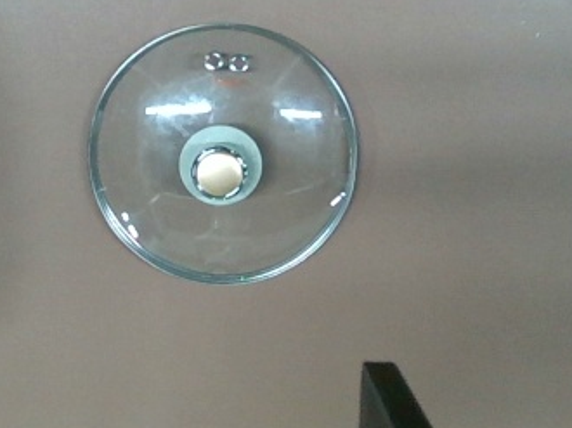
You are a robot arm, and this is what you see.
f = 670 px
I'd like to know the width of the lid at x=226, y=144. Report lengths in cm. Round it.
24 cm.
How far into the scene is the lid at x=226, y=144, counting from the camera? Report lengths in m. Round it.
0.56 m.
